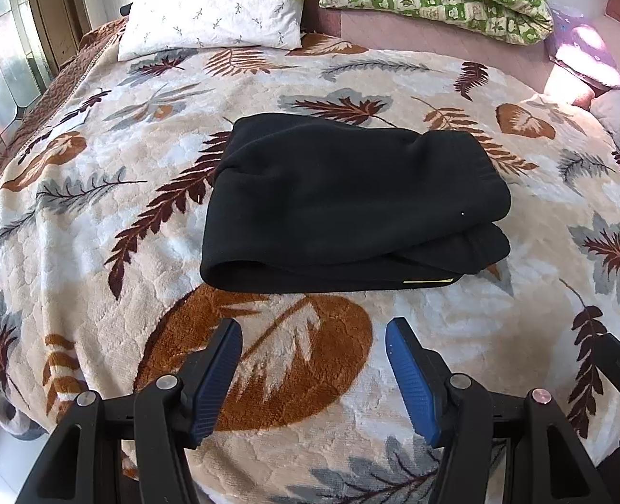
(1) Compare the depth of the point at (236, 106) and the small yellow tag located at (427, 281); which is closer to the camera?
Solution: the small yellow tag located at (427, 281)
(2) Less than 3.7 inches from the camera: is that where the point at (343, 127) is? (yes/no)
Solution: no
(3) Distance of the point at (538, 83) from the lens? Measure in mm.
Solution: 460 millimeters
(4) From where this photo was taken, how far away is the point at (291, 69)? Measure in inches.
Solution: 16 inches
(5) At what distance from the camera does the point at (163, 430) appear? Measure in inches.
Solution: 2 inches
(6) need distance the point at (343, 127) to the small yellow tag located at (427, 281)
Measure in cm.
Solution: 12 centimeters
